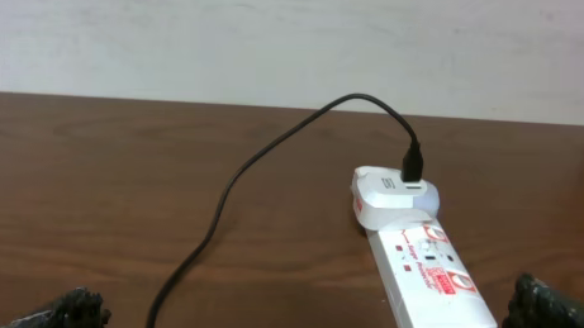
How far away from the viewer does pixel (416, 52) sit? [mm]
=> 596
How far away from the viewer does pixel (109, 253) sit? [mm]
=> 332
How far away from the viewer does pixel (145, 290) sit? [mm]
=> 303
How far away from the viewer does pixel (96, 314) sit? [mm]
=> 93
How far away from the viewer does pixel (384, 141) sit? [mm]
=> 550
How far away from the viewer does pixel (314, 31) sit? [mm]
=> 572
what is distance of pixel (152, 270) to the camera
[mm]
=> 321
